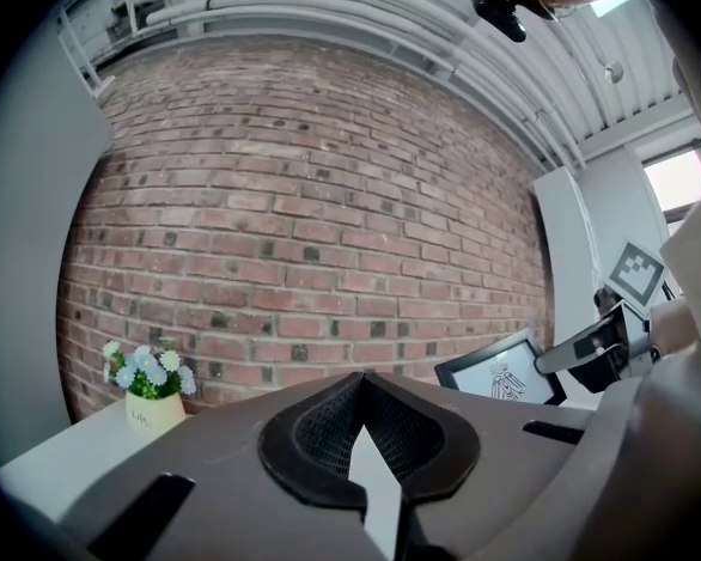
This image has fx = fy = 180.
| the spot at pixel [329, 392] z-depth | 3 inches |
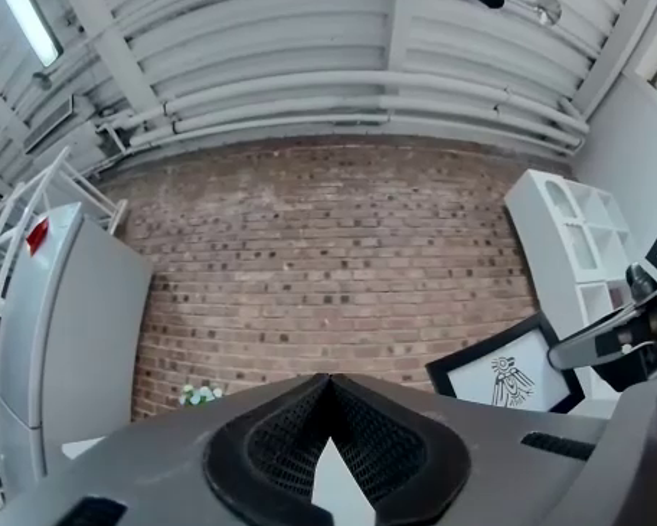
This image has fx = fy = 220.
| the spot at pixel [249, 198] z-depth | 49 inches |
